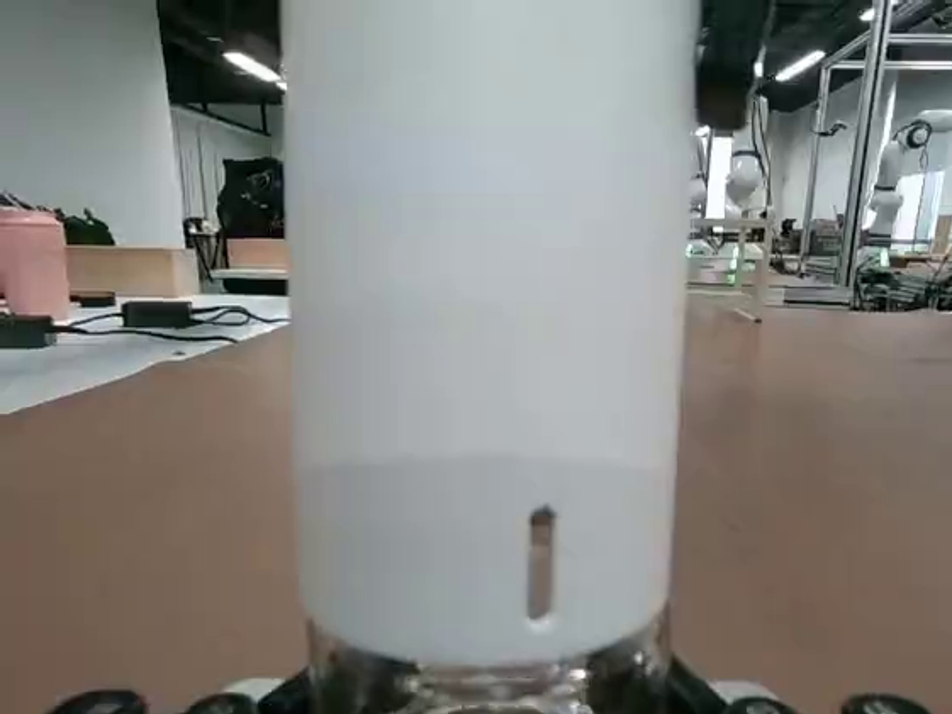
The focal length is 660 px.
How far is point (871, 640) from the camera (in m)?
0.225
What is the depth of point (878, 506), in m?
0.339
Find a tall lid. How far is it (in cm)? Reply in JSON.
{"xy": [491, 304], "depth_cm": 7.8}
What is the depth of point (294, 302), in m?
0.091
